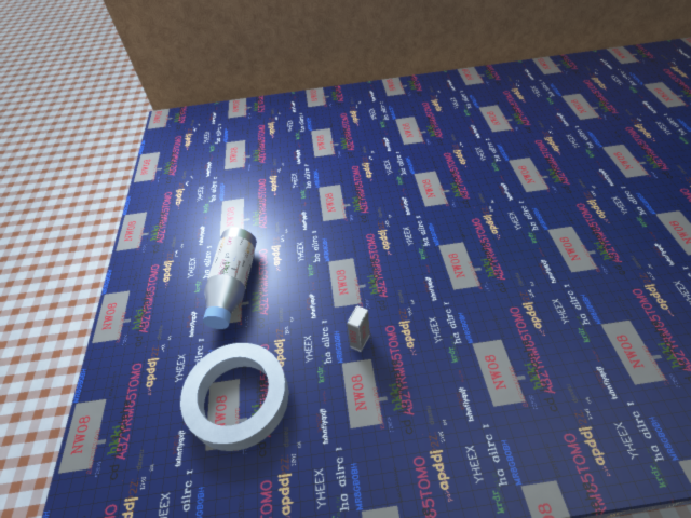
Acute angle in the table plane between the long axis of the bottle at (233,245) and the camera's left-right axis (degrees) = 86
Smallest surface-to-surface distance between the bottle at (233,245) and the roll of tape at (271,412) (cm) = 3.0
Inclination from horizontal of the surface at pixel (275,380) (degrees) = 0
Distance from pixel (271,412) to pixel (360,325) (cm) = 12.6
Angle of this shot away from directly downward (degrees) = 39
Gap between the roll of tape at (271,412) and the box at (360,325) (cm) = 8.0
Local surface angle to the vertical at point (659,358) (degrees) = 90
